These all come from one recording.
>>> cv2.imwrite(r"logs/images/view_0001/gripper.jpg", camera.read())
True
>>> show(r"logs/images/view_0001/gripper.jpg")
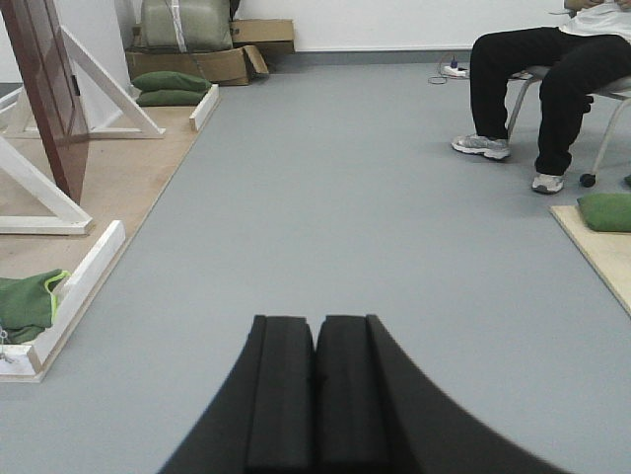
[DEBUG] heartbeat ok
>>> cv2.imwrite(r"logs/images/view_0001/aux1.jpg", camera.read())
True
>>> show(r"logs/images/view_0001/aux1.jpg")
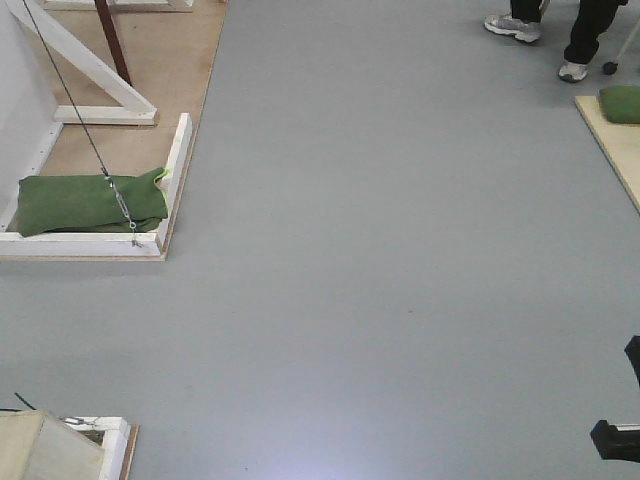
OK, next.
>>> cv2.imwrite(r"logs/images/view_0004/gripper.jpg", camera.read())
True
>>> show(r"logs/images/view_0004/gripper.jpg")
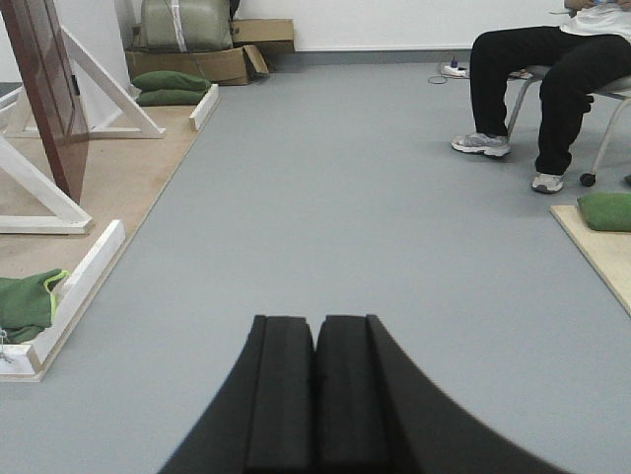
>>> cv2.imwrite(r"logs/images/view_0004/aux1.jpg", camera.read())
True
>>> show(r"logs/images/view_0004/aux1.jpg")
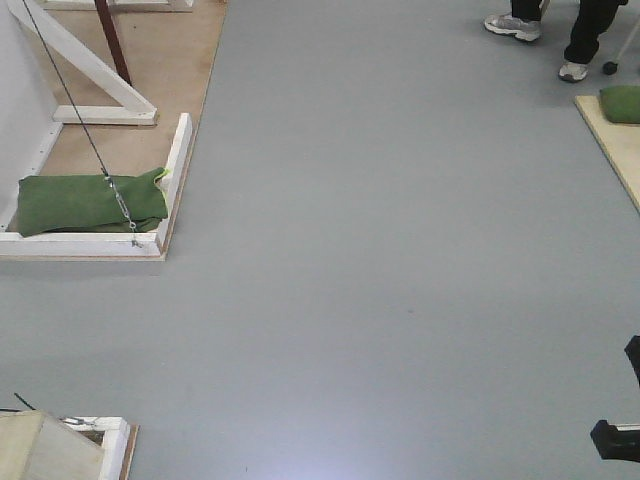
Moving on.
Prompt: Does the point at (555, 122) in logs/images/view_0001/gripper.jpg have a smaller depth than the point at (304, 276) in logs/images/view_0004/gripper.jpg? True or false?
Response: false

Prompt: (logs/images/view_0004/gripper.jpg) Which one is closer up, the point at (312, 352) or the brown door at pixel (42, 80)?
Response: point at (312, 352)

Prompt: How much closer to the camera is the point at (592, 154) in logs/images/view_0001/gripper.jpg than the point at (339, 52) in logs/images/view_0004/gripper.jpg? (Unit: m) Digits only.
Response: 1.55

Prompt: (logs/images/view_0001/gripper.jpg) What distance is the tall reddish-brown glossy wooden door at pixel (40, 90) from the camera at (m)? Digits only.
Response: 1.72

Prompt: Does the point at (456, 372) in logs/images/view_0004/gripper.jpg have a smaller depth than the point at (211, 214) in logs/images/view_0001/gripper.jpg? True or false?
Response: true

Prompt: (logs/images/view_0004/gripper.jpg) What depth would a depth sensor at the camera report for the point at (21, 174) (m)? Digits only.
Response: 1.75

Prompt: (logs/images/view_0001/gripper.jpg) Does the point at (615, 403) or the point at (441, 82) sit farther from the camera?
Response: point at (441, 82)

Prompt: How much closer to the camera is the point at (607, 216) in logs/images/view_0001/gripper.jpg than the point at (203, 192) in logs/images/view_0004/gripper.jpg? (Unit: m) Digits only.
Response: 0.37

